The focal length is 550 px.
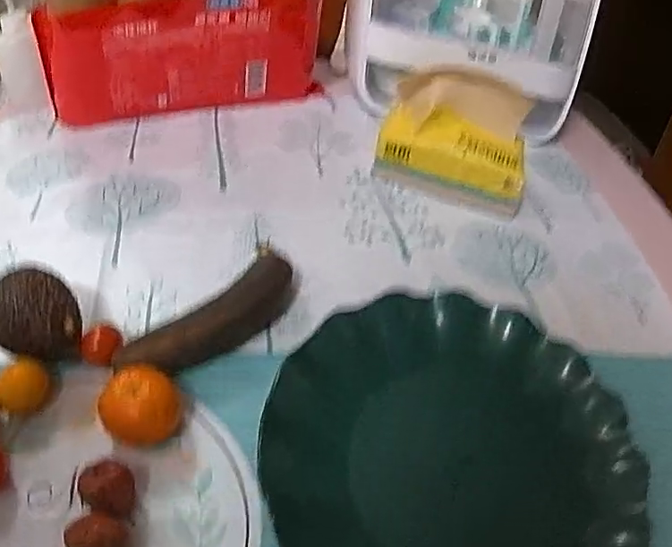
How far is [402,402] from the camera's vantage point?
32.3 cm

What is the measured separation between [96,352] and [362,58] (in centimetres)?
41.2

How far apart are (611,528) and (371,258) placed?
25.6cm

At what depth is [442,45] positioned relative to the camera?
52.2 centimetres

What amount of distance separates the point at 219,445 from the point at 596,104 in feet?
10.554

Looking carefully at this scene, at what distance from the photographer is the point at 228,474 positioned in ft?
0.914

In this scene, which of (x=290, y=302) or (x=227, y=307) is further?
(x=290, y=302)

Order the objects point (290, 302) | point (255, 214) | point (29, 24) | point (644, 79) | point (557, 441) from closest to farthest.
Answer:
1. point (557, 441)
2. point (290, 302)
3. point (255, 214)
4. point (29, 24)
5. point (644, 79)

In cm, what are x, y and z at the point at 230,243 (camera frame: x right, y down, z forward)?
(-8.0, -2.4, 41.6)

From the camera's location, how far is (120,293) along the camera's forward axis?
36.7 cm

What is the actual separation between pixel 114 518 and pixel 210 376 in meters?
0.113

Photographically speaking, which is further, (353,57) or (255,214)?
(353,57)

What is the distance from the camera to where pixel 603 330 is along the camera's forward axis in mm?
409

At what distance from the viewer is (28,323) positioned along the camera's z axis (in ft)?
0.926

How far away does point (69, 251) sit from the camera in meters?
0.394

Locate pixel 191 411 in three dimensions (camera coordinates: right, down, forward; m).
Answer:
(-0.084, 0.080, 0.304)

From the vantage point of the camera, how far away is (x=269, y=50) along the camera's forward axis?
0.542 meters

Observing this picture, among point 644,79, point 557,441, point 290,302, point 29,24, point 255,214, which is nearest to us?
point 557,441

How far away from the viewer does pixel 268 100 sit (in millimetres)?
593

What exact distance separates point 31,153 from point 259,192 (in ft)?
0.825

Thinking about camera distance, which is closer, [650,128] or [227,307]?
[227,307]

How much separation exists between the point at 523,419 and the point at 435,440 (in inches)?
2.54

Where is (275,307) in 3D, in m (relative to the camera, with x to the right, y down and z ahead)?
(-0.039, 0.022, 0.348)
